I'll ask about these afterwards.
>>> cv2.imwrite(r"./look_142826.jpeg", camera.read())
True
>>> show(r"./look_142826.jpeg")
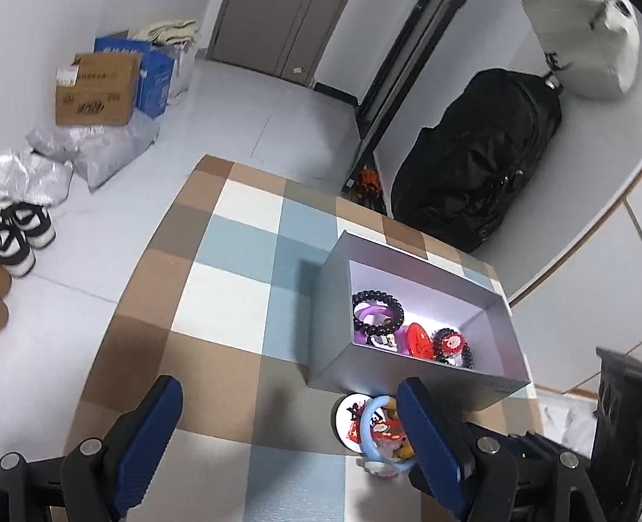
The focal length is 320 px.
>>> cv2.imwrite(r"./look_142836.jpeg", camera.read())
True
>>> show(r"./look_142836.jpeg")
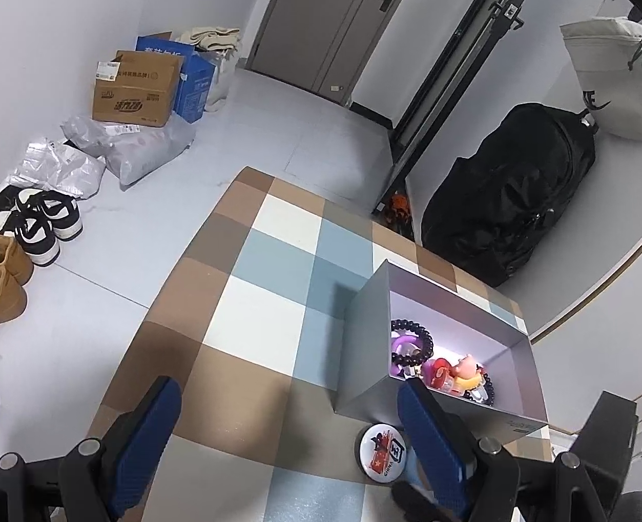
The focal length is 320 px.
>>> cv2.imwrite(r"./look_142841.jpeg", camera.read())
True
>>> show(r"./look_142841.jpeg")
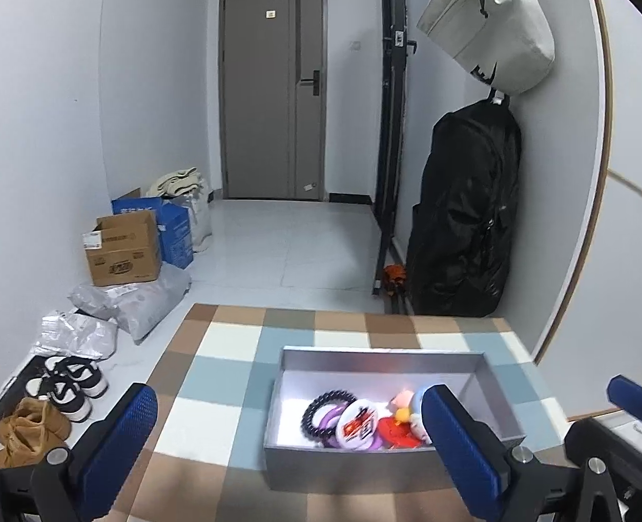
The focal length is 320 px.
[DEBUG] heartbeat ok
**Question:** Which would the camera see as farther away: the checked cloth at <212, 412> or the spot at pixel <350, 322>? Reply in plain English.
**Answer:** the spot at pixel <350, 322>

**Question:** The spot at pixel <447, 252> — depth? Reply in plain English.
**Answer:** Approximately 54.8 cm.

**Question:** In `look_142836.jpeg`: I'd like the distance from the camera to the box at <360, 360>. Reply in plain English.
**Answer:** About 19.4 cm from the camera.

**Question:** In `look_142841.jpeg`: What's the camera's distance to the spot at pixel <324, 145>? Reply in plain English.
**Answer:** It's about 239.9 cm away.

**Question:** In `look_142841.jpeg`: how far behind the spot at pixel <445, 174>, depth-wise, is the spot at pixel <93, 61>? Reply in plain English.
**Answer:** About 26.6 cm.

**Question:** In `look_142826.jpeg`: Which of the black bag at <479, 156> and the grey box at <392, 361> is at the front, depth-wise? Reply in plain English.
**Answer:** The closer one is the grey box.

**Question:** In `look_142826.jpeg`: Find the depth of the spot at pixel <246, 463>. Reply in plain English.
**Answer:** 14.8 cm or so.

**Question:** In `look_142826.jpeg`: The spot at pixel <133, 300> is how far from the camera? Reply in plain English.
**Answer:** That's 18.5 cm.

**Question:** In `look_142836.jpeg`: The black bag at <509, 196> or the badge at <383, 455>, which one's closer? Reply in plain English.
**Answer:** The badge is nearer.

